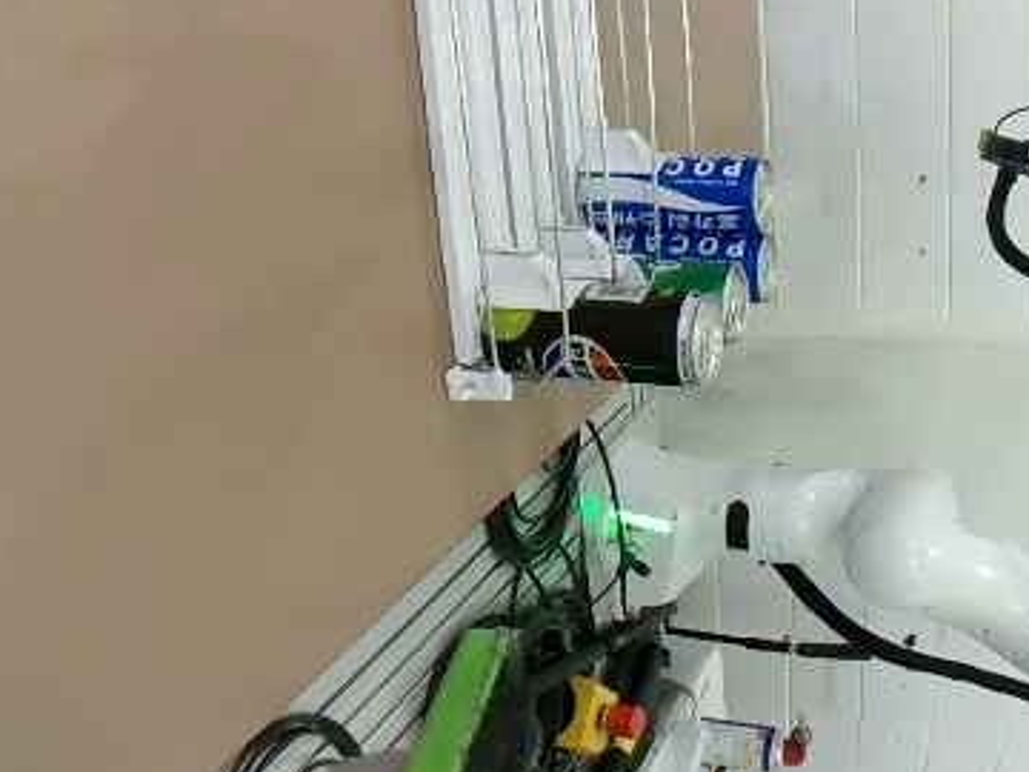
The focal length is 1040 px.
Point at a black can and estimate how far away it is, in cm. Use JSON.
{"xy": [638, 335], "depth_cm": 56.4}
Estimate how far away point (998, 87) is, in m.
1.919
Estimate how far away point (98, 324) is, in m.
0.359
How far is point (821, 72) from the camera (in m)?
2.066
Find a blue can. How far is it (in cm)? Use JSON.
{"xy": [707, 193], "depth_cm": 70.2}
